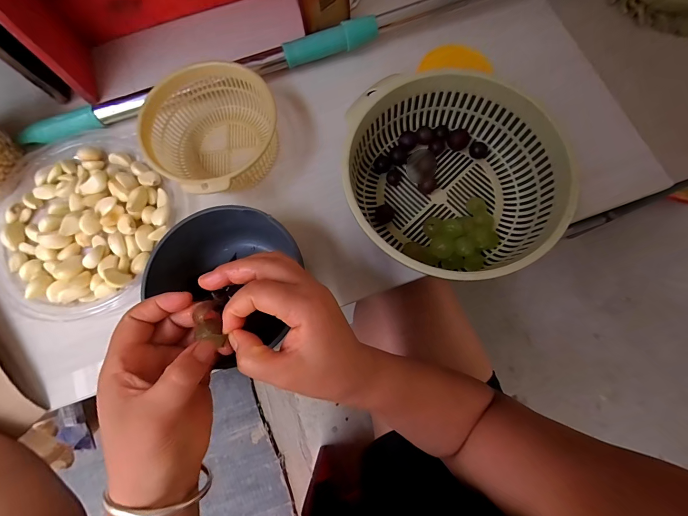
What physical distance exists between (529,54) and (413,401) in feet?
1.90

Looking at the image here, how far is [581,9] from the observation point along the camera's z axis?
471 millimetres

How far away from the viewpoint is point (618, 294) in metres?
0.97

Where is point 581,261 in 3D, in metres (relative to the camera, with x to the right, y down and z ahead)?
(0.756, 0.010, 1.002)

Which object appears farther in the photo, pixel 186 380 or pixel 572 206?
pixel 572 206

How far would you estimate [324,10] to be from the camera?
1.332ft

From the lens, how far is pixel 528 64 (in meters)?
0.53

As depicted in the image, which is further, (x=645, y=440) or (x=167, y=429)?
(x=645, y=440)

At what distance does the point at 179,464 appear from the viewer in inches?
8.22

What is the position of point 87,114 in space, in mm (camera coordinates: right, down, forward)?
(-329, -184, 404)

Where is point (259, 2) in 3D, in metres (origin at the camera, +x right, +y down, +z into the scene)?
(-0.130, -0.392, 0.482)

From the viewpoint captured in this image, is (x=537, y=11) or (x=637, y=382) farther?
(x=637, y=382)

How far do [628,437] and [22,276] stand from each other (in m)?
1.30

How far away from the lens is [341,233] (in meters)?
0.37

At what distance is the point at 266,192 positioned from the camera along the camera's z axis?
1.299 feet

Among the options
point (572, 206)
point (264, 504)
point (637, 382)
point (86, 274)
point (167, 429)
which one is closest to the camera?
point (167, 429)

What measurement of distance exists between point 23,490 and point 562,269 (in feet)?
3.74

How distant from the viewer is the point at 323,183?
1.266 feet

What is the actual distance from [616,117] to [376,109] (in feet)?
1.11

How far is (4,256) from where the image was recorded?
1.249 feet

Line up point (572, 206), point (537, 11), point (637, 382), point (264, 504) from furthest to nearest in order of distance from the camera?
point (637, 382) > point (264, 504) > point (537, 11) > point (572, 206)

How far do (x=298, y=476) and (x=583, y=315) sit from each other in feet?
2.95

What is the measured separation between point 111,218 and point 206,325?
0.26 m
